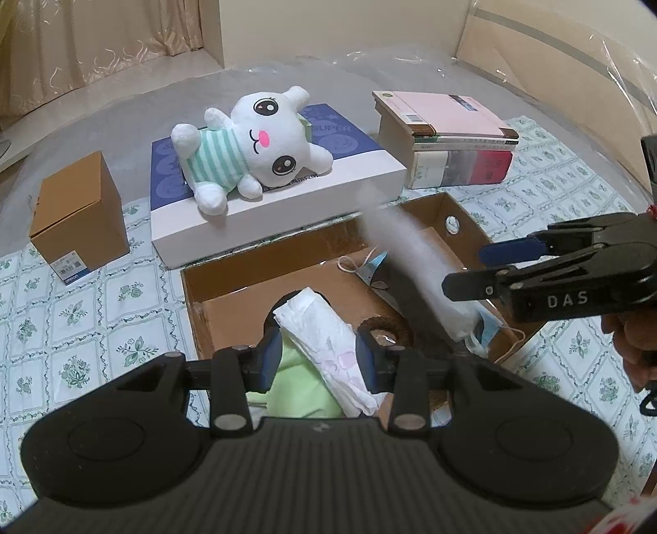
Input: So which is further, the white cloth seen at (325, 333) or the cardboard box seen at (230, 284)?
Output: The cardboard box lies farther out.
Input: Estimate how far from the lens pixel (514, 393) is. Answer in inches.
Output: I'd estimate 2.4 inches.
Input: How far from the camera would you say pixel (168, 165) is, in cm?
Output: Somewhere near 42.0 centimeters.
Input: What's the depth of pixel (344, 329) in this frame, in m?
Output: The depth is 0.265 meters.
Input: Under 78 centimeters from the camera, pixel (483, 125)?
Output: yep
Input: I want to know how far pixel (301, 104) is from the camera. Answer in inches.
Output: Pixel (301, 104) sits about 14.2 inches away.
